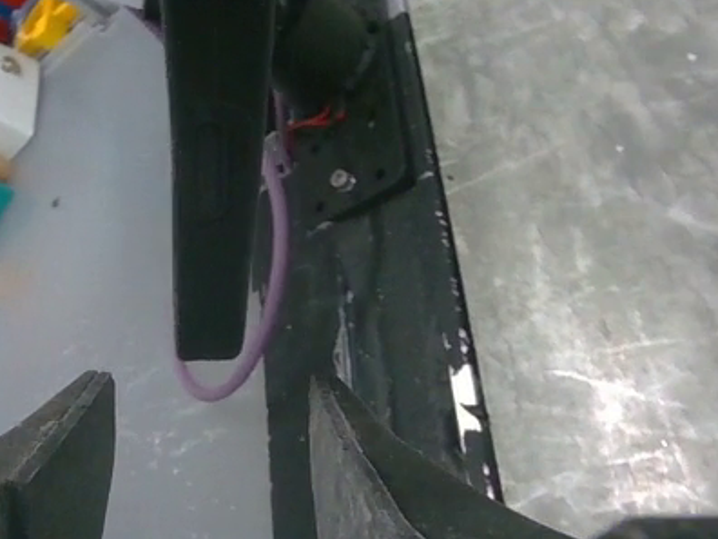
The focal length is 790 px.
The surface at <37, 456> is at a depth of 0.09 m.
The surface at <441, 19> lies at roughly 0.44 m from the camera.
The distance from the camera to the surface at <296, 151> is 0.46 m.
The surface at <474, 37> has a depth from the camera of 0.42 m.
